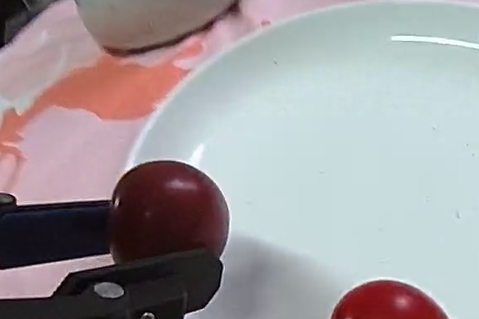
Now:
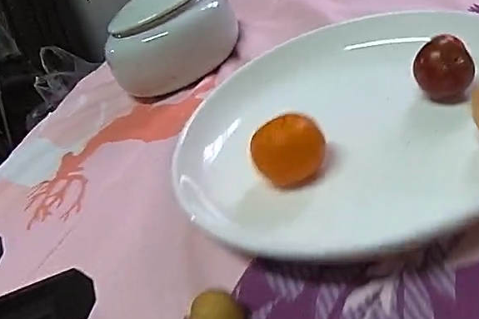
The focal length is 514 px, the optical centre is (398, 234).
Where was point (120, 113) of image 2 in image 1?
[82, 62]
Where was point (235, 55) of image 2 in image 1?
[236, 10]
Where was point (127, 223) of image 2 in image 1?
hidden
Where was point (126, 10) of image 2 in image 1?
out of view
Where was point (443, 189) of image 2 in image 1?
out of view
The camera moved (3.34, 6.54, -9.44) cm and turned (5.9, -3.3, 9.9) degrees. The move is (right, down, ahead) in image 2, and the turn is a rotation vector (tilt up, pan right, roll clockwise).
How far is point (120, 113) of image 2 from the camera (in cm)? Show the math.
Match in image 1: (82, 62)
Lens distortion: too large to triangulate
Depth by eye ≈ 44.7 cm
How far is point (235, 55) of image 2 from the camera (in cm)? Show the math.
Match in image 1: (236, 10)
Lens distortion: too large to triangulate
Depth by eye ≈ 46.7 cm
